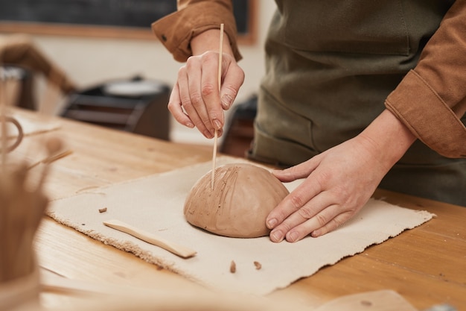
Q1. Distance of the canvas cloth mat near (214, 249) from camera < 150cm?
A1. yes

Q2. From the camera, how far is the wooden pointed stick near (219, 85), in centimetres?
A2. 115.0cm

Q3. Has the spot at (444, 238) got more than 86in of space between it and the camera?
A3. no

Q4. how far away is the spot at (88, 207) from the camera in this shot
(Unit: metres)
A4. 1.158m

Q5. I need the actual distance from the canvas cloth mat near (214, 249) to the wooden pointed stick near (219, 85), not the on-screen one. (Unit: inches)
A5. 9.4in

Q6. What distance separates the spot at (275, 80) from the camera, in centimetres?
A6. 140.2cm

